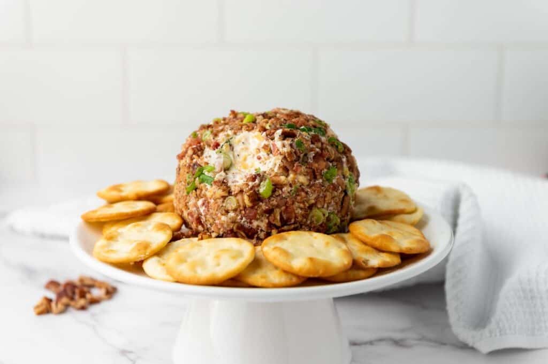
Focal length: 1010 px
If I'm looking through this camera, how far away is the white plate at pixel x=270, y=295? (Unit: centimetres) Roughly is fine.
Approximately 57 centimetres.

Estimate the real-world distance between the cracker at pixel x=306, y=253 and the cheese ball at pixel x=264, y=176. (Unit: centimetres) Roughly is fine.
Approximately 6 centimetres.

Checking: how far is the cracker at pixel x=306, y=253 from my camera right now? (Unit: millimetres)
Approximately 602 millimetres.

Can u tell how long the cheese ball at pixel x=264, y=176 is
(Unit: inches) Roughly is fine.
Approximately 5 inches.

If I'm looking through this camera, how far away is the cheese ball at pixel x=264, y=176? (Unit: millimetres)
Approximately 635 millimetres.

